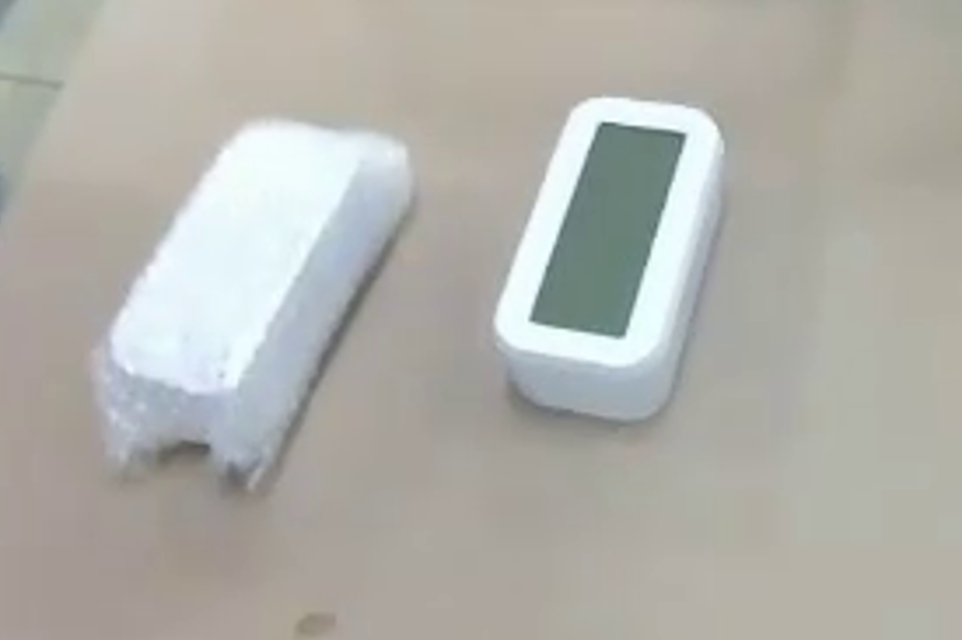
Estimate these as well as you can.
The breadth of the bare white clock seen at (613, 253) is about 3 inches.
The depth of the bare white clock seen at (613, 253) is 20 inches.
